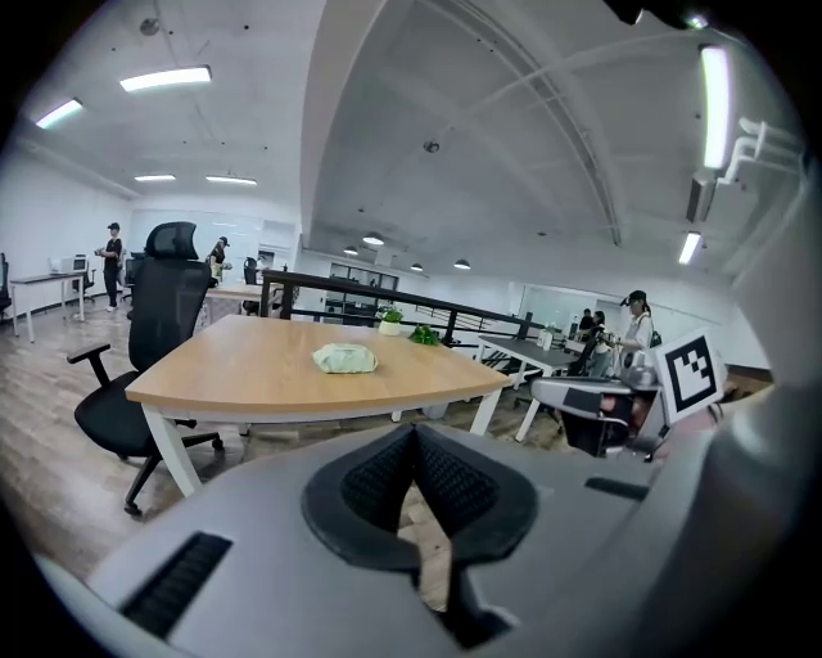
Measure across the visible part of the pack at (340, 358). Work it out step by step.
True size ≈ 18.4 cm
Endpoints: (312, 358), (375, 358)
Apparent size = 375 - 312 = 63 px
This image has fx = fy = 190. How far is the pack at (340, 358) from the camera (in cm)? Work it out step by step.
Depth = focal length · true size / apparent size = 190 · 18.4 / 63 = 55.5 cm
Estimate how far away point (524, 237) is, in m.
4.761
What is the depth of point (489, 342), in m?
1.830
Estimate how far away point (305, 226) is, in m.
3.890
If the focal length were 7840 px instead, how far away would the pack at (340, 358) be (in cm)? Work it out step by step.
Depth = focal length · true size / apparent size = 7840 · 18.4 / 63 = 2289.8 cm
